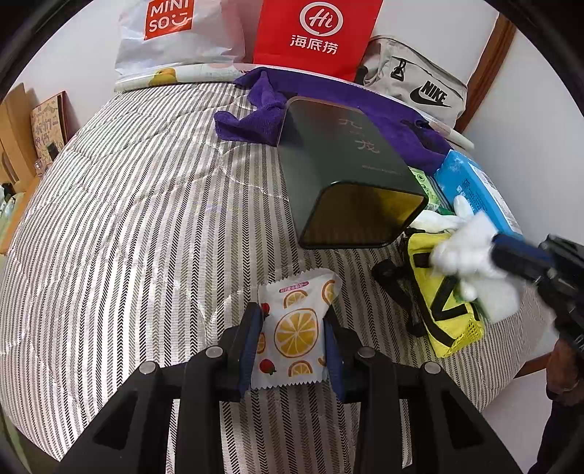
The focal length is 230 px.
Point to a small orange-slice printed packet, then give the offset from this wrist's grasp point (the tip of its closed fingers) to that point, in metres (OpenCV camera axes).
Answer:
[294, 328], offset (0.003, 0.004, -0.019)

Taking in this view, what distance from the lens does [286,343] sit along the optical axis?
11.1 cm

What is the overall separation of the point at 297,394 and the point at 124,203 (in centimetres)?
18.6

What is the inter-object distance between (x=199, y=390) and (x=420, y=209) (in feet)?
0.519

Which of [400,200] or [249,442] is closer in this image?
[249,442]

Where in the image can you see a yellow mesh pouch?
[449, 317]

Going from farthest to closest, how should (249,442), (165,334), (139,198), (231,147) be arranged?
(231,147), (139,198), (165,334), (249,442)

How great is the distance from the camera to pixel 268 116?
0.587ft

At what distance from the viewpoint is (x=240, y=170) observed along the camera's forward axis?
186mm

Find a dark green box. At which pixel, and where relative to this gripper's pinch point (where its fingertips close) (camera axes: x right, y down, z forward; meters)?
[339,171], offset (0.027, -0.077, -0.023)

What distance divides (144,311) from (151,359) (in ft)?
0.094

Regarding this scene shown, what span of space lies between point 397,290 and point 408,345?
0.044m

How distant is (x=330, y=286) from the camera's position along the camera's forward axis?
0.115m

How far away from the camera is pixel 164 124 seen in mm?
210

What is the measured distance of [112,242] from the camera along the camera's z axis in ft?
0.410

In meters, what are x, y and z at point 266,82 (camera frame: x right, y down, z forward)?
(-0.029, -0.225, 0.232)

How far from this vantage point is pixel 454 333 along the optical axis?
0.119 meters

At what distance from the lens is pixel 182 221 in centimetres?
14.7

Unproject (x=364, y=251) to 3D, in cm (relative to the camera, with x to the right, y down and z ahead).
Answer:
(5.9, -0.1, 16.7)

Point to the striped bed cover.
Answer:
[145,219]
